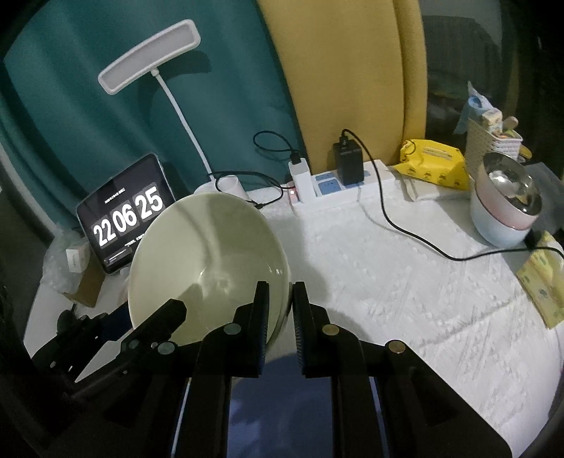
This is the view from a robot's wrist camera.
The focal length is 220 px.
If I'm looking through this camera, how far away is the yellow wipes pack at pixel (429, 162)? 27.8 cm
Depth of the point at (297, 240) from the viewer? 33.4 cm
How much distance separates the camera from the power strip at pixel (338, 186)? 35.1 cm
